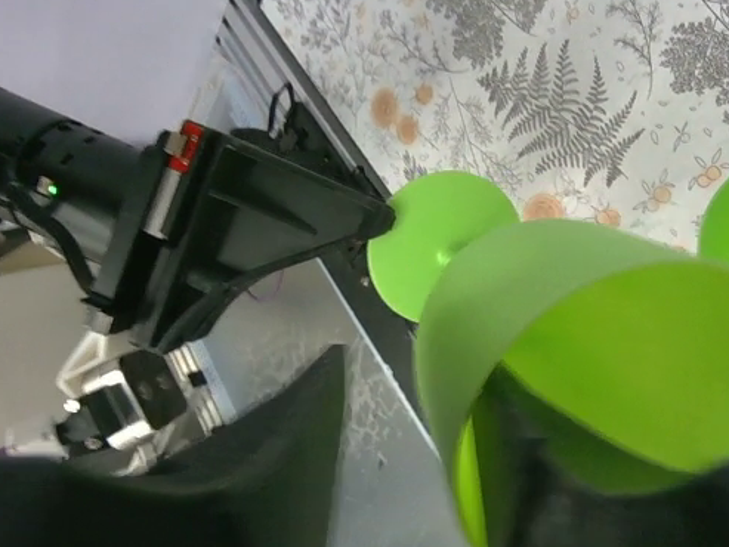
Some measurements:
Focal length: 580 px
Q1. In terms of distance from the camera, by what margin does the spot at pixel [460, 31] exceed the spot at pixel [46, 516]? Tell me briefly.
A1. 482 millimetres, approximately.

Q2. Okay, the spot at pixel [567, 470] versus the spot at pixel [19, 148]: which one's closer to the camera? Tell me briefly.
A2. The spot at pixel [567, 470], by the look of it.

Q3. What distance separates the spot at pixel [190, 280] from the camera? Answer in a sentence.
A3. Its depth is about 259 millimetres.

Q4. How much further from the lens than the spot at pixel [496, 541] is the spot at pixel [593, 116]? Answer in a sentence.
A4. The spot at pixel [593, 116] is farther by 340 millimetres.

